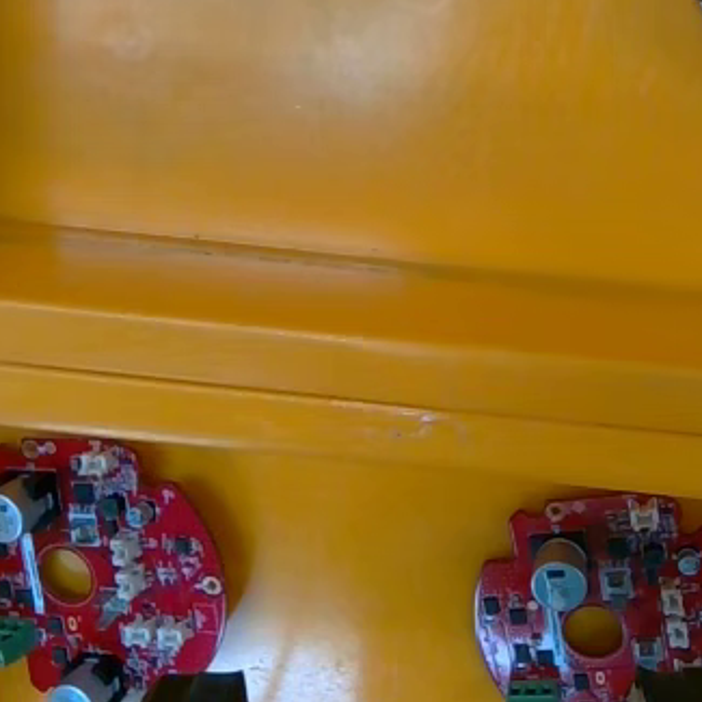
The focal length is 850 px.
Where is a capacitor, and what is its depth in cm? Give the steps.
Position in the image: (562, 573)
Opposite edges: (559, 538), (559, 612)
Size in pixels = 612 − 538 = 74 px
Physical size ≈ 2.1 cm
Depth = focal length × physical size ÷ size in pixels = 850 × 2.1 ÷ 74 = 24.1 cm
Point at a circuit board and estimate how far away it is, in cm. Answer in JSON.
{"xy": [659, 592], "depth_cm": 25.5}
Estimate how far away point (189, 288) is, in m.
0.21
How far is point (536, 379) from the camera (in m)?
0.19
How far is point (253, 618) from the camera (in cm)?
27.6
